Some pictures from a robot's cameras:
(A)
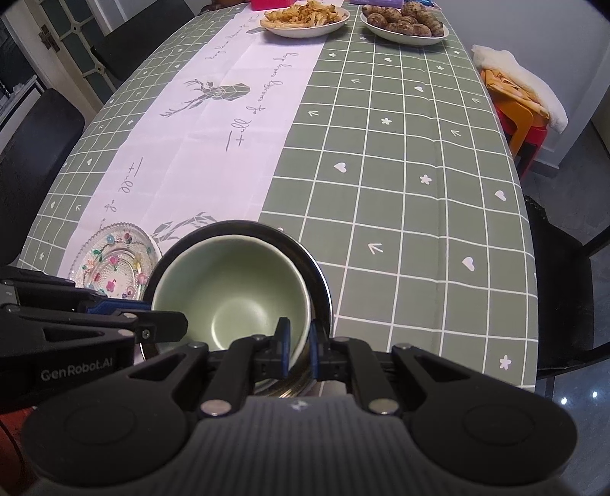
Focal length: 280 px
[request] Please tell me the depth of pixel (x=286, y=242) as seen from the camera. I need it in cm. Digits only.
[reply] 16.1
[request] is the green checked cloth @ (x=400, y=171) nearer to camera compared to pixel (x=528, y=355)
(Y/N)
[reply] N
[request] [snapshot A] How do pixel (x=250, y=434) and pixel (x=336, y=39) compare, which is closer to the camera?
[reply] pixel (x=250, y=434)
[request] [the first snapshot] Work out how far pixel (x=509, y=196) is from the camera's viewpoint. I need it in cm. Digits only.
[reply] 27.7
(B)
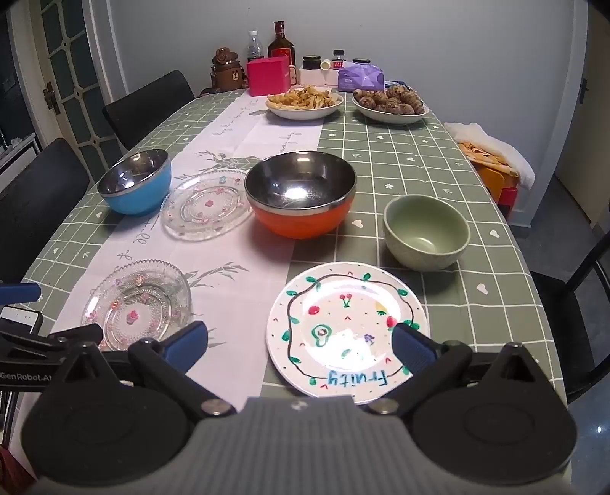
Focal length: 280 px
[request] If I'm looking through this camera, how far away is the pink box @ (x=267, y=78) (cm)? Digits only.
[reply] 78.6
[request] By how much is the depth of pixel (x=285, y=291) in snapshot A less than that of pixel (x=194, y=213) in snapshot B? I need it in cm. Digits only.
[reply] 23.6
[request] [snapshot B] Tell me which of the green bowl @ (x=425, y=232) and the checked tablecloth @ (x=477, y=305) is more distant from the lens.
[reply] green bowl
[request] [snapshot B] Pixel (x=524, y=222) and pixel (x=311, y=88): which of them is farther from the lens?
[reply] pixel (x=524, y=222)
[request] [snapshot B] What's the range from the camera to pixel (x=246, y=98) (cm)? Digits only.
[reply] 81.1
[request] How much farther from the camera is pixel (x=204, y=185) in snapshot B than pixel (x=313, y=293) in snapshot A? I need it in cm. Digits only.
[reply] 29.9
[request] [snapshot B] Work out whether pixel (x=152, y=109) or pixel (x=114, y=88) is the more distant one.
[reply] pixel (x=114, y=88)
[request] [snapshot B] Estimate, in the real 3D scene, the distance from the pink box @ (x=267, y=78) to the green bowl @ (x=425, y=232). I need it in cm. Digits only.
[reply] 75.6
